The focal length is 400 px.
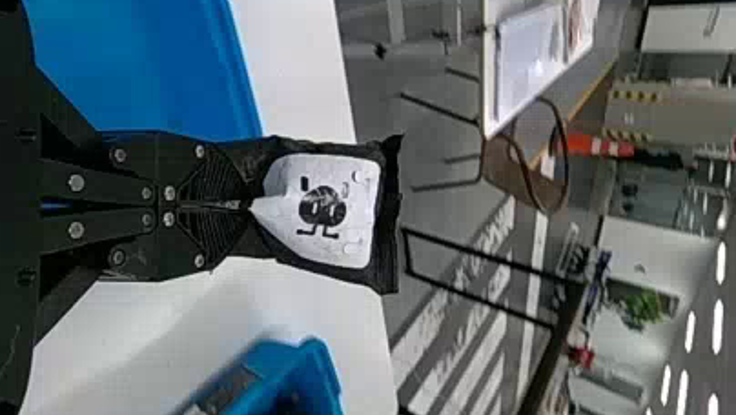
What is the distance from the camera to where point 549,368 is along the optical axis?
1.347m

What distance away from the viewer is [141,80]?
292 mm

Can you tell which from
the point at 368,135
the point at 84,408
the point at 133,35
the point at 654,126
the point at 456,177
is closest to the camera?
the point at 133,35

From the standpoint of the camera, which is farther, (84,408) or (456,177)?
(456,177)

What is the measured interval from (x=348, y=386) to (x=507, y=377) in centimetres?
560.5

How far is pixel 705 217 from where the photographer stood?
870.4 centimetres

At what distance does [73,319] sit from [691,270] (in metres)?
11.302

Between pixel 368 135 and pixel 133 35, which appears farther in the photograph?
pixel 368 135

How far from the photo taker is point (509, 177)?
76.15 inches

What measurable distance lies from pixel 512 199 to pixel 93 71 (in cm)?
390.5

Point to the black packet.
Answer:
(321, 208)

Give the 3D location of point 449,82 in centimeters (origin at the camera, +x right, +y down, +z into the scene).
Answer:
(46.8, -72.1, 226.3)

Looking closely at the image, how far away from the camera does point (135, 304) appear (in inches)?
13.14

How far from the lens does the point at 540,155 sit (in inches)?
167.64

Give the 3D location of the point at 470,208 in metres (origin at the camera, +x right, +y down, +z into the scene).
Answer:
(0.786, 0.006, 3.000)

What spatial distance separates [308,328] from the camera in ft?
1.724

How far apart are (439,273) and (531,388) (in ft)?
4.826

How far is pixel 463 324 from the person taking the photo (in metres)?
3.446
